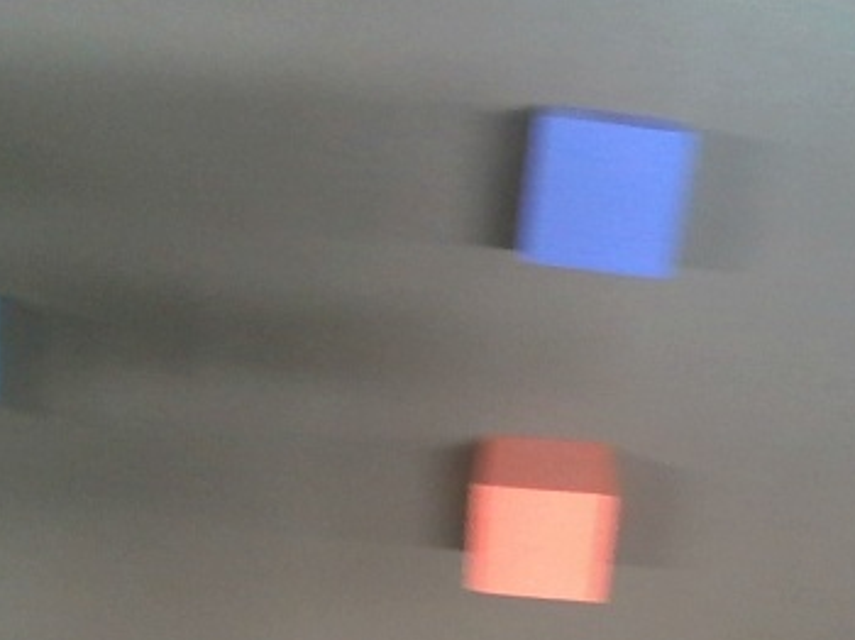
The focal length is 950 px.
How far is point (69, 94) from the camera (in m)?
0.435
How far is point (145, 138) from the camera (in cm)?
44.2
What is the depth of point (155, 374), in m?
0.492
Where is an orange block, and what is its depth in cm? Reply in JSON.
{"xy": [543, 492], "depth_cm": 44.1}
